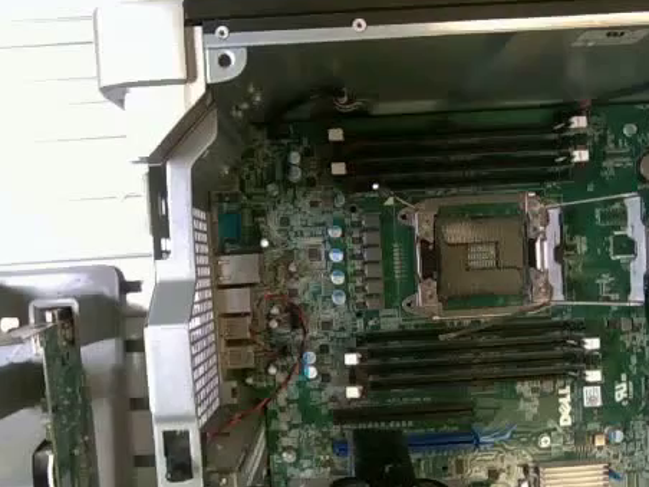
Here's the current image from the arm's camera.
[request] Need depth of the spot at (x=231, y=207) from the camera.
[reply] 14.1 inches
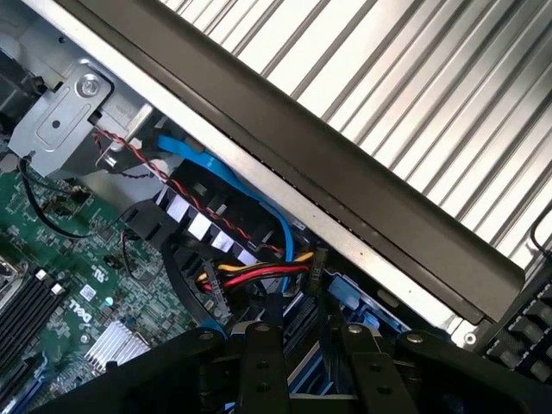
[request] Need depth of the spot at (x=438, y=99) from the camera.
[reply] 13.7 inches
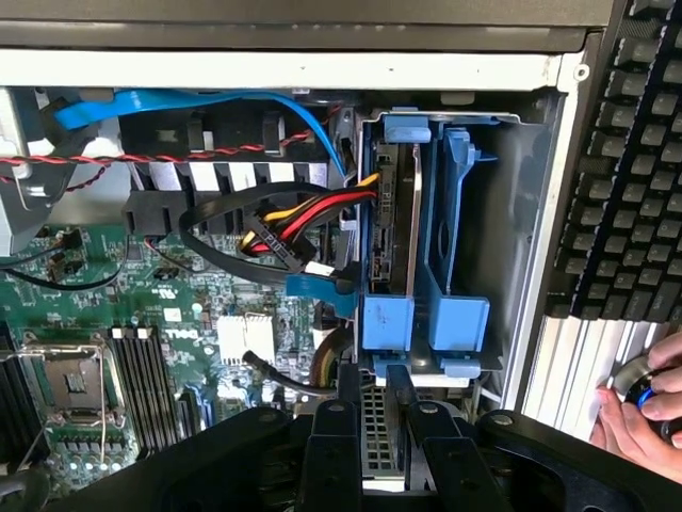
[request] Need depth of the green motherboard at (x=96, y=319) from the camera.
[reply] 13.7 inches
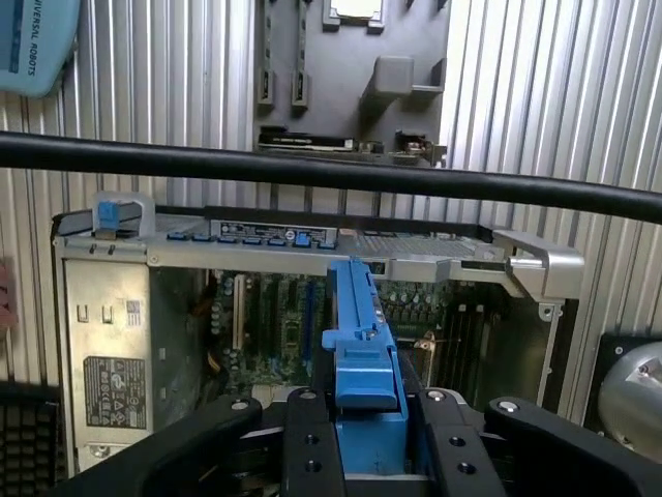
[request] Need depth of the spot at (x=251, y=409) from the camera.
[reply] 4.0 inches
